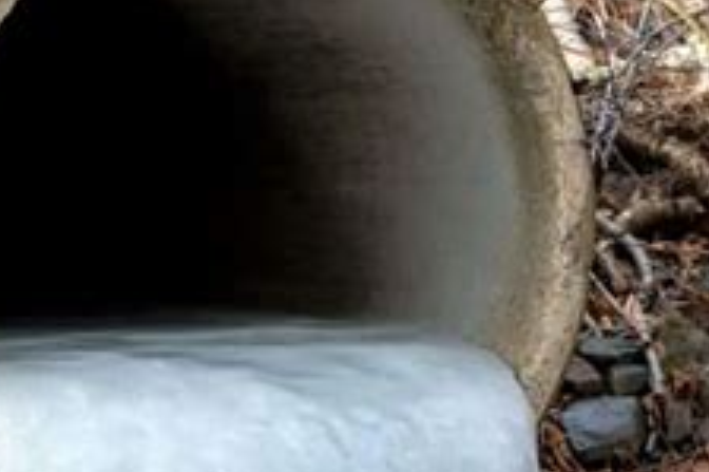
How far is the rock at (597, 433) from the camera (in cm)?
439.8
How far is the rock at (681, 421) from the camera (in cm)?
446.1
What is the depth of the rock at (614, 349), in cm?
460.9
